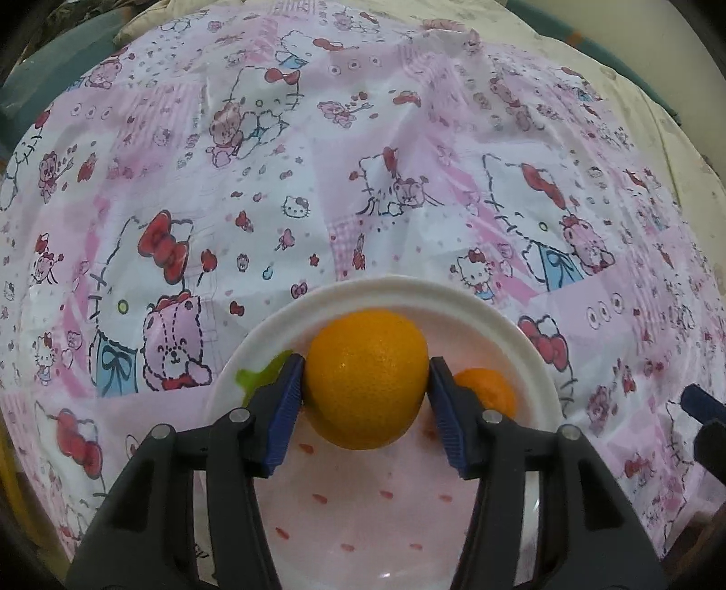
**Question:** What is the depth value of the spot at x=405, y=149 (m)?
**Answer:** 0.202

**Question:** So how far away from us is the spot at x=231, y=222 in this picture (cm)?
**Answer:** 15.8

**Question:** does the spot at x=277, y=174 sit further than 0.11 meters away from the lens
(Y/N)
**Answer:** Y

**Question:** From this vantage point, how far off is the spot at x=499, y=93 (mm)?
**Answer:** 234

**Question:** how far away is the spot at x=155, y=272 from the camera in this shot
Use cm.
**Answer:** 14.3

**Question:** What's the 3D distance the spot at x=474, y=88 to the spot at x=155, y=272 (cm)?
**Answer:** 36.5

